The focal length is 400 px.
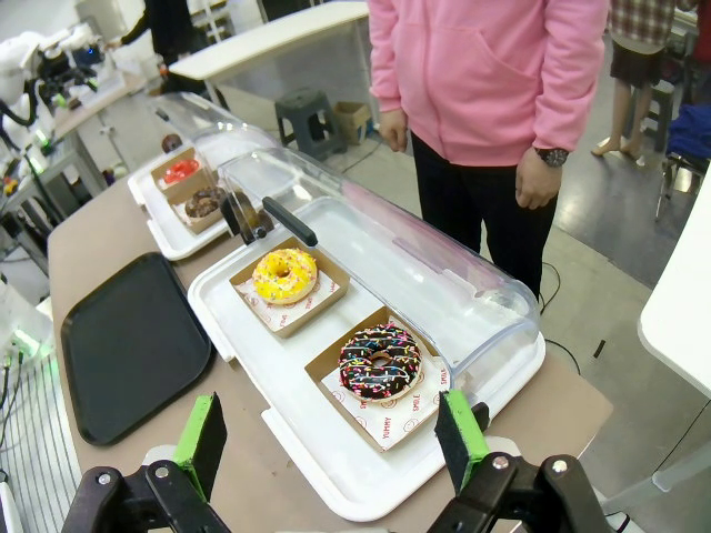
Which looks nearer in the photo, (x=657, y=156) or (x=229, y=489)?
(x=229, y=489)

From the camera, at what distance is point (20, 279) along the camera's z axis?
1.870 metres

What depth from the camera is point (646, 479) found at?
0.651 m

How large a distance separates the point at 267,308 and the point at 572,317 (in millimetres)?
1317

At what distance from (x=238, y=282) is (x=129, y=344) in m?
0.218

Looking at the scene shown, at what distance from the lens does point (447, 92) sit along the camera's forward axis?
67.2cm

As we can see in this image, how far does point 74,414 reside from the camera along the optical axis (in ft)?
1.623

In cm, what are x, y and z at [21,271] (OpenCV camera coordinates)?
(-208.4, -1.8, 189.1)

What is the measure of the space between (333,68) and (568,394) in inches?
158.58

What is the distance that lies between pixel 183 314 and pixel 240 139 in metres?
0.300

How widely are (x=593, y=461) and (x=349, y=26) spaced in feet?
6.899

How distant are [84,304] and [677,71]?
3.600 meters

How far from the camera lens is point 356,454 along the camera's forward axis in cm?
40.7

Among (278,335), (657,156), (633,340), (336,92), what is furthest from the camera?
(336,92)

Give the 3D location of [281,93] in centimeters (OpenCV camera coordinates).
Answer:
(-71.1, -172.4, 354.1)

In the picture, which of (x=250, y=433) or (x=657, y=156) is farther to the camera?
(x=657, y=156)

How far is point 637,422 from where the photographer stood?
108.8 centimetres

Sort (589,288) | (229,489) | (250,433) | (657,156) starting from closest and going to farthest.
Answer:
(229,489), (250,433), (589,288), (657,156)

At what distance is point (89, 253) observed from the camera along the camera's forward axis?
79.4 cm

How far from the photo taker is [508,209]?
33.39 inches

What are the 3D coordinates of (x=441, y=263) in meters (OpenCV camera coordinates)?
(0.087, -0.011, 0.403)

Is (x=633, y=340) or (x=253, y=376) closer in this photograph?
(x=253, y=376)

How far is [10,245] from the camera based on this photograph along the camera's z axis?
1612 mm
